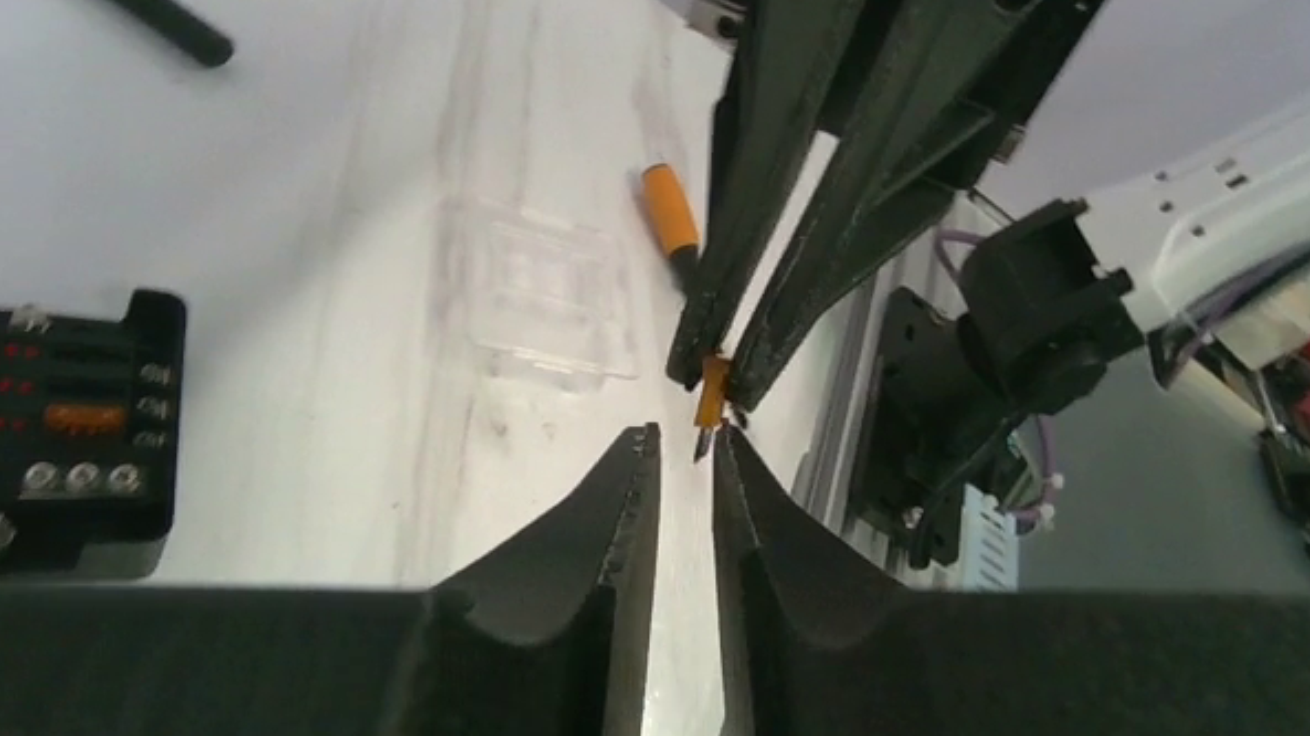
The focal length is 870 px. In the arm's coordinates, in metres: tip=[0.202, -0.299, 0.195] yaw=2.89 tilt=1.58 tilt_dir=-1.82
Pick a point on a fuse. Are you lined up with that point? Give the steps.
Fuse: pixel (78, 418)
Where the gripper would land, going straight down: (340, 716)
Offset right in the image ~ -0.100 m
Offset up in the image ~ 0.059 m
Image right, in the arm's axes = (cos(yaw), sin(yaw)) = (cos(2.89), sin(2.89)) = (-0.969, 0.249)
Image up, in the arm's axes = (-sin(yaw), cos(yaw)) = (-0.249, -0.969)
Move = offset right * image right + offset up * image up = -0.100 * (-0.969, 0.249) + 0.059 * (-0.249, -0.969) = (0.082, -0.082) m
Target = tip + move = (0.202, -0.299) + (0.082, -0.082) = (0.284, -0.381) m
Distance to move = sqrt(0.082**2 + (-0.082)**2) = 0.116 m
Lined up (within 0.02 m)? 0.116 >= 0.02, so no
